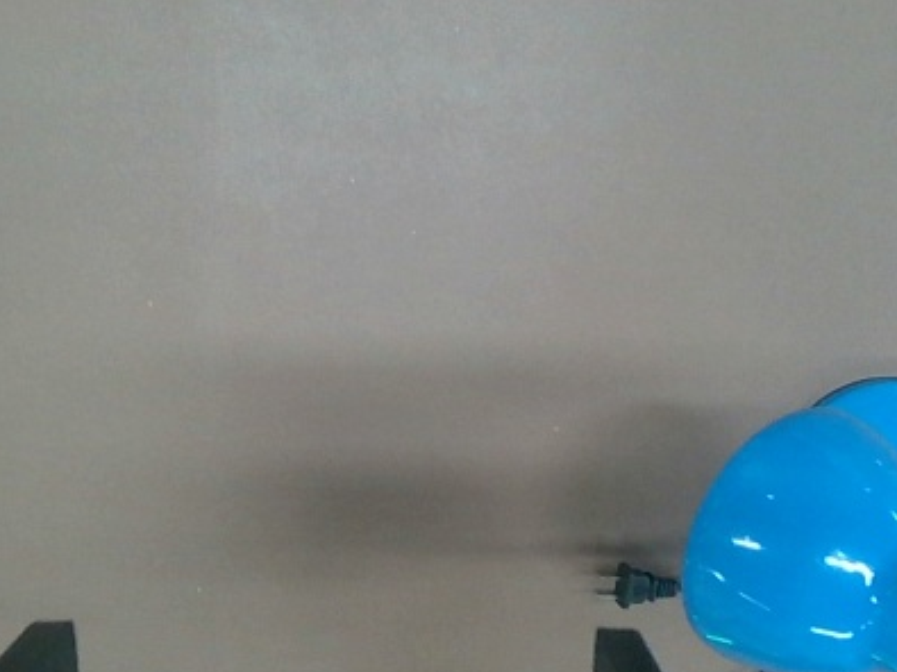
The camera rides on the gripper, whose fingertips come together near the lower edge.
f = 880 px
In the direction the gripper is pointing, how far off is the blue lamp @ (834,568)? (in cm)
It's 16 cm.

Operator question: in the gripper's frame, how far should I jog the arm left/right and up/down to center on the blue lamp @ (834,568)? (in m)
Go 0.17 m right and 0.05 m down.

